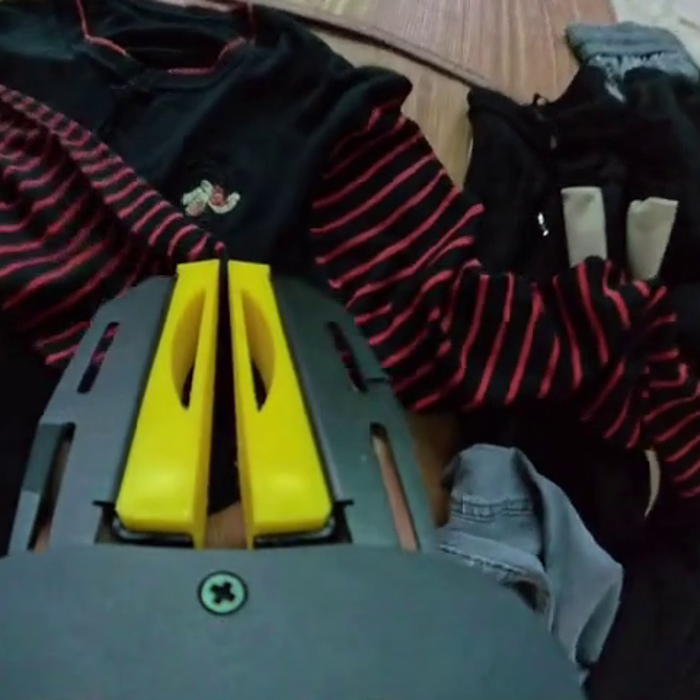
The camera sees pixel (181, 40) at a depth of 8.0 in.
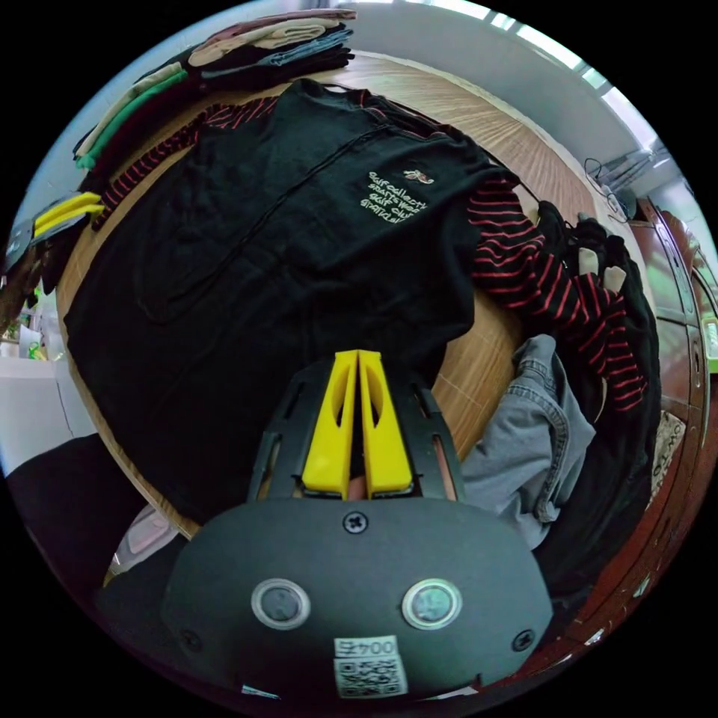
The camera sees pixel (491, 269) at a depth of 5.9 in.
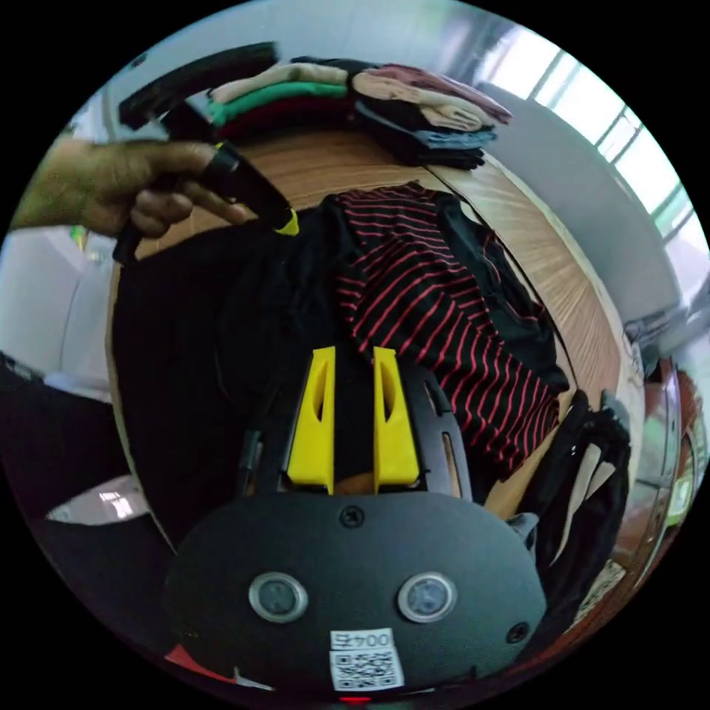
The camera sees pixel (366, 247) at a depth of 8.4 in.
